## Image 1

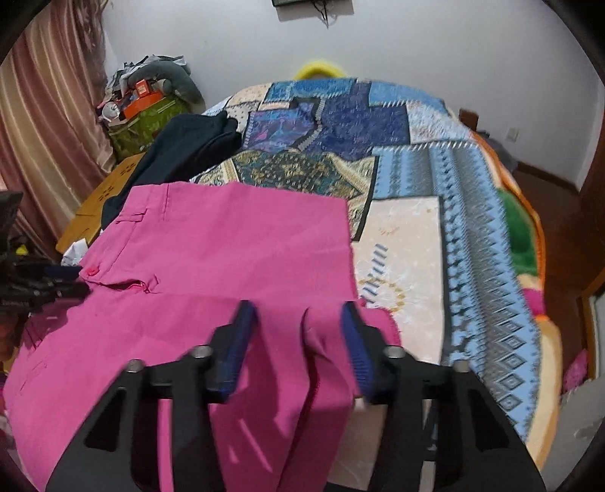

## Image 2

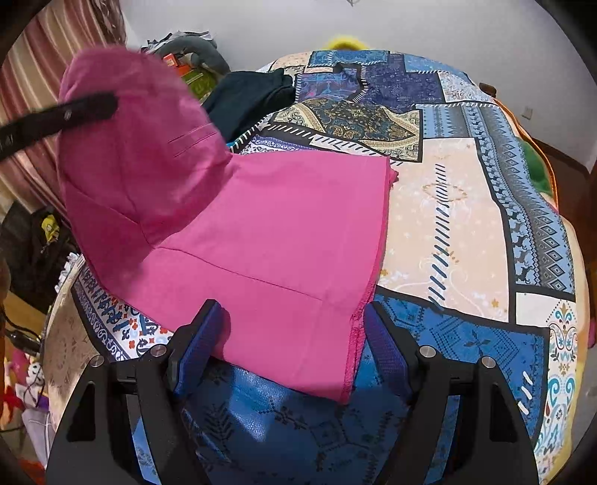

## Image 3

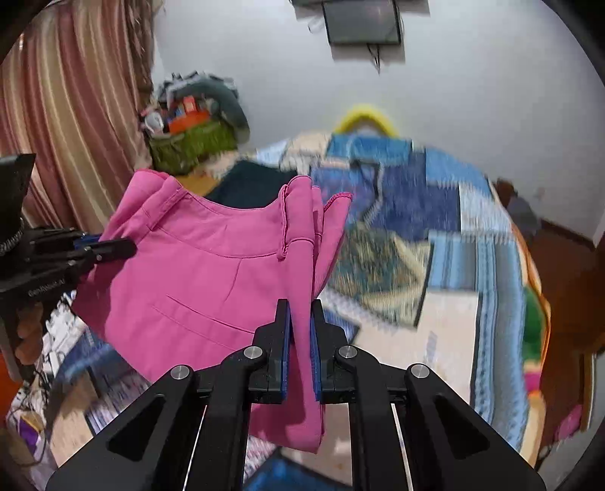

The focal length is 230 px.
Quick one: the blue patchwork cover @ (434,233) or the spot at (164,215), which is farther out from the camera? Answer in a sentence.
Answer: Comparing the spot at (164,215) with the blue patchwork cover @ (434,233), the object at greater depth is the blue patchwork cover @ (434,233).
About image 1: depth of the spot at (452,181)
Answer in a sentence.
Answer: The z-distance from the camera to the spot at (452,181) is 27.7 centimetres.
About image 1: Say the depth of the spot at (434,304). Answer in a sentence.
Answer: In camera coordinates, the spot at (434,304) has a depth of 17.2 centimetres.
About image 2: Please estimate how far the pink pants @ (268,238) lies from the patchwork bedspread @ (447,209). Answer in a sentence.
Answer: The pink pants @ (268,238) and the patchwork bedspread @ (447,209) are 17.1 centimetres apart.
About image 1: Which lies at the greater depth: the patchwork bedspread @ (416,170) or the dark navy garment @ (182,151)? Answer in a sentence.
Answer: Of the patchwork bedspread @ (416,170) and the dark navy garment @ (182,151), the one sitting further away is the dark navy garment.
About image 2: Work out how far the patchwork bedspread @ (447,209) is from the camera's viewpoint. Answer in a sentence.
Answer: The range from the camera to the patchwork bedspread @ (447,209) is 18.3 centimetres.
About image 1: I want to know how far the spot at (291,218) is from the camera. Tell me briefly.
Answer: The depth of the spot at (291,218) is 27.1 centimetres.
